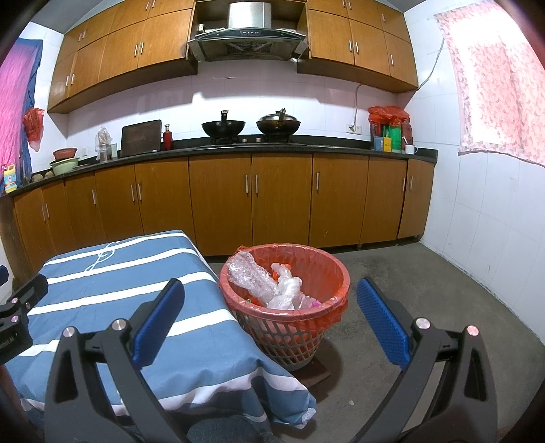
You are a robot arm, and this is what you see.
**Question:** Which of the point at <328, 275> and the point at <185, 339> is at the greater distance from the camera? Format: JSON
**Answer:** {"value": "point at <328, 275>"}

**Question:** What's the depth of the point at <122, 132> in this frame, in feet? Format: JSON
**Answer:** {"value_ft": 4.6}

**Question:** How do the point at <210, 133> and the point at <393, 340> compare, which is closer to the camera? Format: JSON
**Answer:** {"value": "point at <393, 340>"}

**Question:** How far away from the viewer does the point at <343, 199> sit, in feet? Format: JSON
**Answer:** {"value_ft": 4.4}

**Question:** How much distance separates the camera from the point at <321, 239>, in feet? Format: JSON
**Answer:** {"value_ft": 4.7}

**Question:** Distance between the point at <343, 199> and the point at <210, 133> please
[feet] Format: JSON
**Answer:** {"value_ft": 3.4}

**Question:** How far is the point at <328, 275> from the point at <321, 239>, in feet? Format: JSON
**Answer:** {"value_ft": 3.1}

